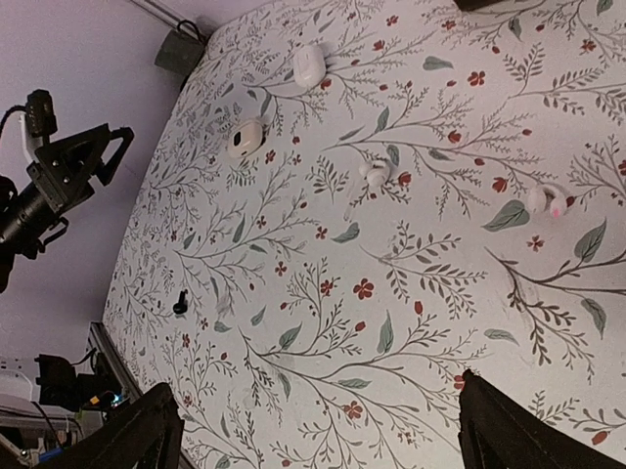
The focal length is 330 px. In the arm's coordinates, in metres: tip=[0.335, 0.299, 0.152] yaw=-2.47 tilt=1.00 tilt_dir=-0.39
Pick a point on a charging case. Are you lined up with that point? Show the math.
Charging case: pixel (246, 137)
Where the gripper would land if lowered vertically: (446, 372)
Gap right in the image ≈ -0.184 m
Gap up in the image ≈ 0.263 m
Image right, in the arm's axes = (cos(yaw), sin(yaw)) = (cos(-2.47), sin(-2.47)) = (-0.783, -0.622)
Image up, in the arm's axes = (-sin(yaw), cos(yaw)) = (0.622, -0.783)
Move = gap right * image right + gap up * image up = -0.184 * (-0.783, -0.622) + 0.263 * (0.622, -0.783) = (0.308, -0.091) m
New position = tip + move = (0.335, 0.299) + (0.308, -0.091) = (0.643, 0.208) m
Length of the move = sqrt(0.308^2 + (-0.091)^2) = 0.321 m
Lined up (within 0.02 m)? 0.321 >= 0.02, so no
